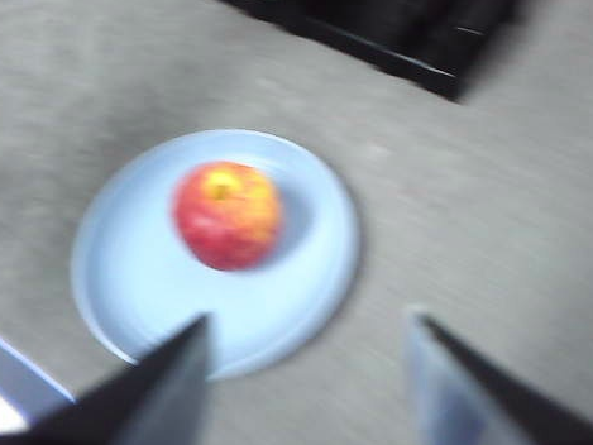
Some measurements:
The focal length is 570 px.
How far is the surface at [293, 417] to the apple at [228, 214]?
14.0cm
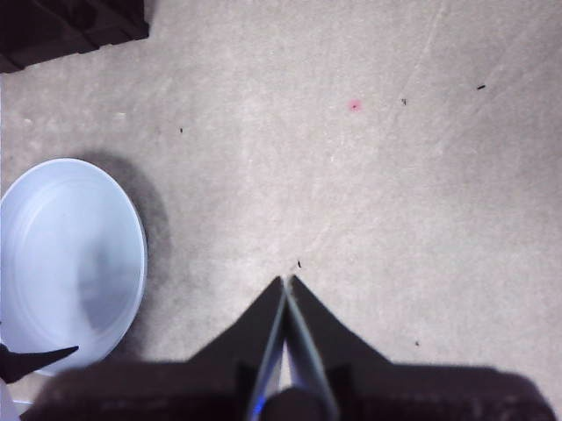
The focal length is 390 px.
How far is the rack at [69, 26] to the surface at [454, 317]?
41.3cm
